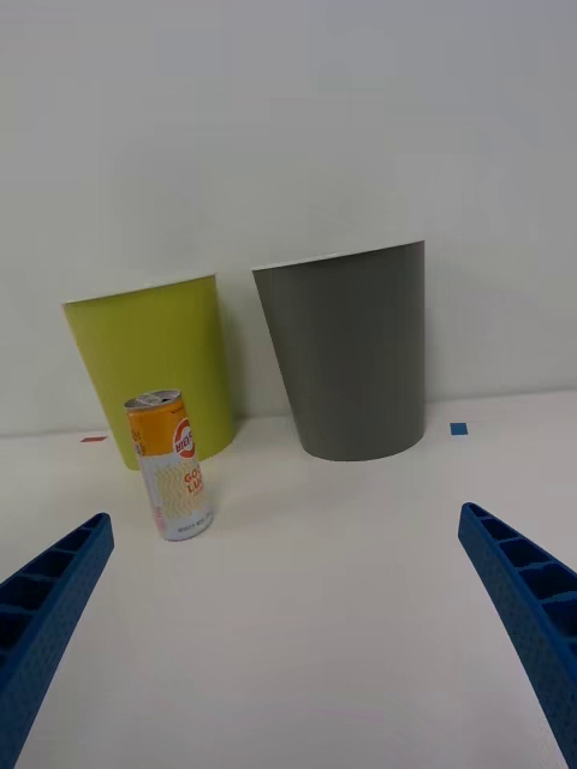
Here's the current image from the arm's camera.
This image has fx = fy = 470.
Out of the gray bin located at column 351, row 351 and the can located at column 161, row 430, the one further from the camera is the gray bin.
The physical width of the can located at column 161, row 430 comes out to five centimetres.
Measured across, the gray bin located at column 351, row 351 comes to seventeen centimetres.
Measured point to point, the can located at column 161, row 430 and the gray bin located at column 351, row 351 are twenty-one centimetres apart.
